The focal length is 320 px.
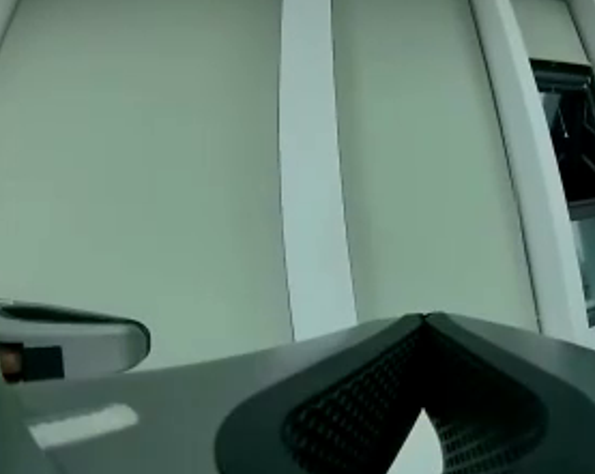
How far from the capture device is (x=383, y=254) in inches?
47.72

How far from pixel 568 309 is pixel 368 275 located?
2.594 feet

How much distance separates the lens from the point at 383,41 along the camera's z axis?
1276 mm

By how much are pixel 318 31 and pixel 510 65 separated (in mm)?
858

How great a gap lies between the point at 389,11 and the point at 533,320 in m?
1.59

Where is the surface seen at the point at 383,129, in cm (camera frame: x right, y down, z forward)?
(33.0, -43.1, 124.6)

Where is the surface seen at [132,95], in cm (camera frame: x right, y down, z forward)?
(-71.0, -53.2, 130.2)

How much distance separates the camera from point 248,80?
1.28m

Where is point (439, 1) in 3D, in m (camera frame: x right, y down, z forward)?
(0.645, -1.207, 1.276)

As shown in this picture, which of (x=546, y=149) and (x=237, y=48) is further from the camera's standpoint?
(x=237, y=48)

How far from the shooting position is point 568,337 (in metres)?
0.98

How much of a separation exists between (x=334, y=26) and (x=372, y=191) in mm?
789

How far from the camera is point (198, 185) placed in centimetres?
126.1

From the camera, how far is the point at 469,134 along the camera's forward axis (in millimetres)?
1218

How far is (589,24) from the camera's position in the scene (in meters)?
1.12

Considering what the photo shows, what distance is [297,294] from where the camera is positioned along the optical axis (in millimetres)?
1074

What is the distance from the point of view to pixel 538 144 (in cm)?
100.8

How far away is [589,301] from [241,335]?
1712 millimetres

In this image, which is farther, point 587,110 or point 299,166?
point 587,110

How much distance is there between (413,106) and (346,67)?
1.107ft

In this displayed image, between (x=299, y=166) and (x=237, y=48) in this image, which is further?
(x=237, y=48)
